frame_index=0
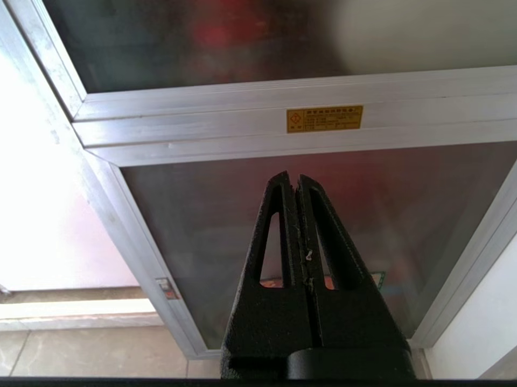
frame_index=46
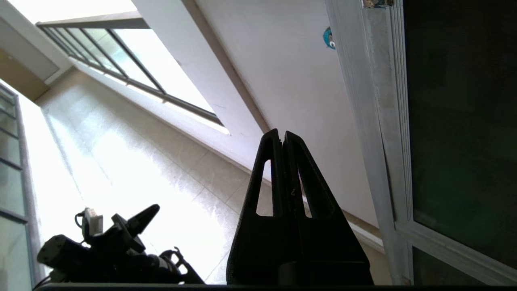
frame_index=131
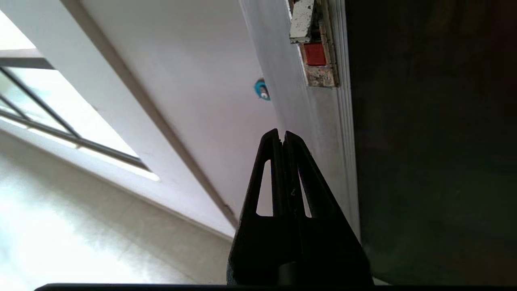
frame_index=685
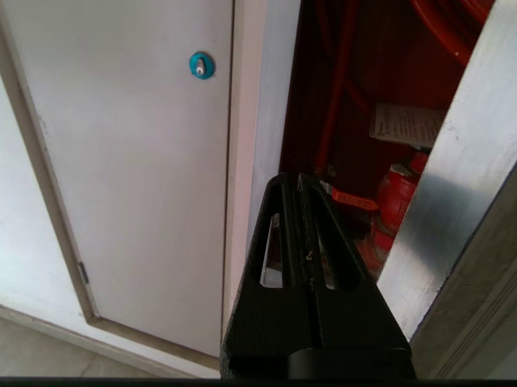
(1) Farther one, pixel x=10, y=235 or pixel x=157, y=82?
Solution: Pixel x=10, y=235.
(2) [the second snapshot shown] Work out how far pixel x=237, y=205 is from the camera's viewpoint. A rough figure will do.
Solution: 1828 millimeters.
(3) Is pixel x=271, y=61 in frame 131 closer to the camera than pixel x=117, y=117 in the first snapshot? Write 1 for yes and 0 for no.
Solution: 1
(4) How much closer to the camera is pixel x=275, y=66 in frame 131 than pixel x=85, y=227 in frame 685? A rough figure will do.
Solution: 861 millimeters.
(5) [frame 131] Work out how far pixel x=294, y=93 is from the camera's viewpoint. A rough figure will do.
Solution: 227 millimeters.
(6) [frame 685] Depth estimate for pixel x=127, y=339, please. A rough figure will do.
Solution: 1318 millimeters.
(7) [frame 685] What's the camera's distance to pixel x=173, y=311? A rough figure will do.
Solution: 1182 millimeters.
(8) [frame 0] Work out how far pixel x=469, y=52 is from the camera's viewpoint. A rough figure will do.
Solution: 363 millimeters.
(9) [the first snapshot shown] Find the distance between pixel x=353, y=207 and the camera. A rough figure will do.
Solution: 534 millimeters.
